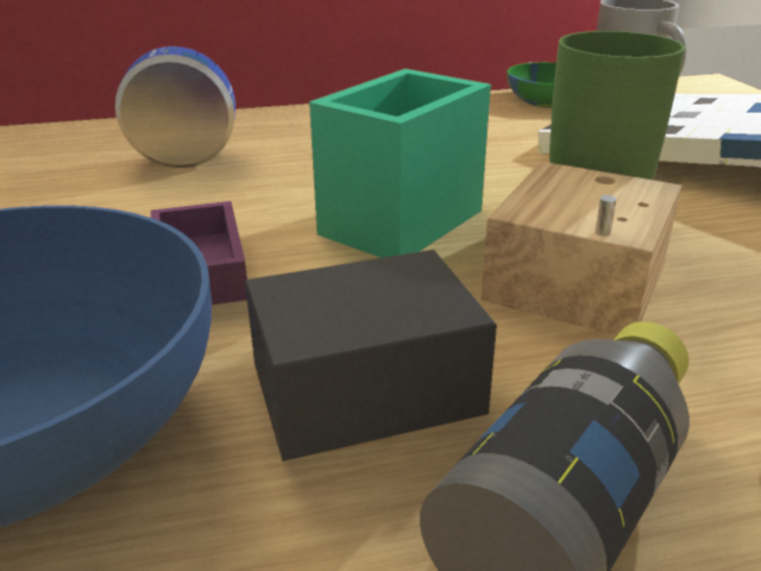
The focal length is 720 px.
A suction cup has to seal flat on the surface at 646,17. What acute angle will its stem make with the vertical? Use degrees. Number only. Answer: 89
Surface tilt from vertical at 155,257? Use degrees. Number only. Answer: 12
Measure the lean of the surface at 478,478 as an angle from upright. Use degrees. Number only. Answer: 69
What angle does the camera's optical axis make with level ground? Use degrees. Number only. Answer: 31
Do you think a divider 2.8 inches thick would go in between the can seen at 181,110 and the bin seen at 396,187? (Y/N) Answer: Y
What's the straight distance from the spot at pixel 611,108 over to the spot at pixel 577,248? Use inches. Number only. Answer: 4.1
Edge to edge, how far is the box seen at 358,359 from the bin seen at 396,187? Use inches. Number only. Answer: 2.8
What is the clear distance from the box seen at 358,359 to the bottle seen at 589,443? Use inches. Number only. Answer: 0.8
